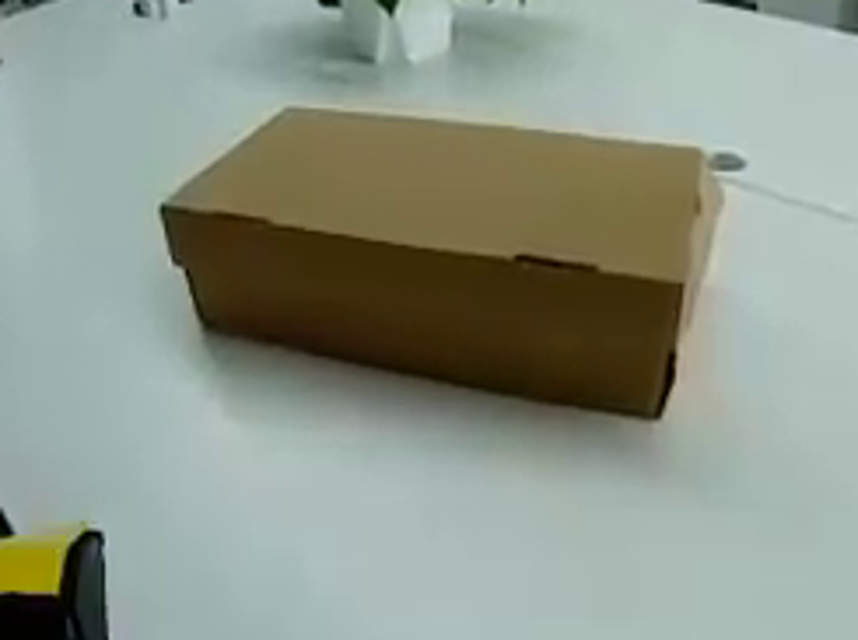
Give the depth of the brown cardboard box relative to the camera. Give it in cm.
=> 34.3 centimetres
